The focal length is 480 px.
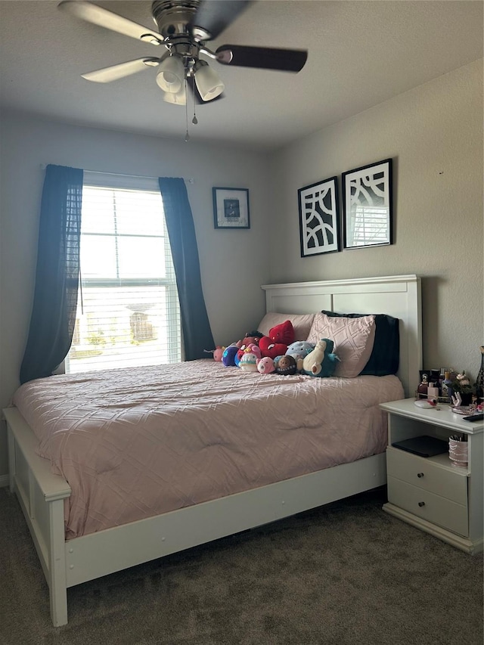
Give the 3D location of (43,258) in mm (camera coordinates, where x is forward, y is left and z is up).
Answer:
(3285, 1351, 437)

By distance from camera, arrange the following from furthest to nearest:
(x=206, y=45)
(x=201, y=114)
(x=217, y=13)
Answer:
(x=201, y=114) > (x=206, y=45) > (x=217, y=13)

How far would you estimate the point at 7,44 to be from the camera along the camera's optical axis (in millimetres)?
2305

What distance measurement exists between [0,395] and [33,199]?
1.34 metres

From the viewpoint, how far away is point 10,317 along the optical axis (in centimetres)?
324

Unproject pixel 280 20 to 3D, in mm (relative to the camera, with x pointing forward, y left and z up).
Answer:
(2180, -176, 1366)

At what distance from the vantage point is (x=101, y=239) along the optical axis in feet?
11.8

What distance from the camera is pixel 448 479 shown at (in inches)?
89.5

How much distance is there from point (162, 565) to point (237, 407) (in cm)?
77

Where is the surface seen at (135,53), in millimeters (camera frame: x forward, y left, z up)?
(2439, 537, 1360)

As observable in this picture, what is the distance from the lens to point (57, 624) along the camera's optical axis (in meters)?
1.76

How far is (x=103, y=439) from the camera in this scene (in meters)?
1.89

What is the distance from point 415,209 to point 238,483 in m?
1.97

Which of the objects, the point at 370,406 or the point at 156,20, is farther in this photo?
the point at 370,406

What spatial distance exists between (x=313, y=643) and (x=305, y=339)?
6.78ft

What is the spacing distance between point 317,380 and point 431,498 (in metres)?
0.83

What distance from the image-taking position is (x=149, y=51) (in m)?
2.44

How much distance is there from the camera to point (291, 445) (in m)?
2.35

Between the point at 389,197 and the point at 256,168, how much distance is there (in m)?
1.49

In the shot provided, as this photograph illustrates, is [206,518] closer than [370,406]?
Yes

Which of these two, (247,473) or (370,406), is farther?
(370,406)

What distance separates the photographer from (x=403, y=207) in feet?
10.1

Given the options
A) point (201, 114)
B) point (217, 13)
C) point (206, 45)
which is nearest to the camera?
point (217, 13)
